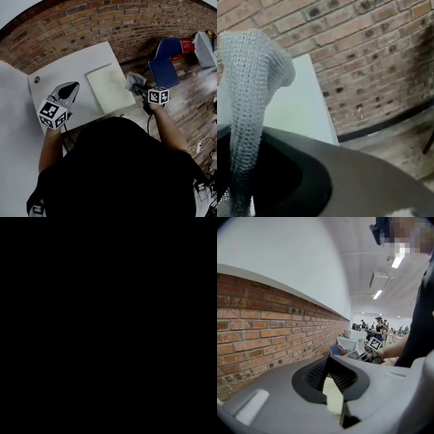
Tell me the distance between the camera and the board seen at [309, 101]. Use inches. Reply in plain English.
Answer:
Roughly 18.5 inches from the viewpoint.
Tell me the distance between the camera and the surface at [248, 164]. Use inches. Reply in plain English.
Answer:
Roughly 3.6 inches from the viewpoint.
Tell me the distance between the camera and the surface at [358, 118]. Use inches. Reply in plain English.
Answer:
Roughly 41.9 inches from the viewpoint.
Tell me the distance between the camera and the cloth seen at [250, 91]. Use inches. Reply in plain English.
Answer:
Roughly 3.1 inches from the viewpoint.
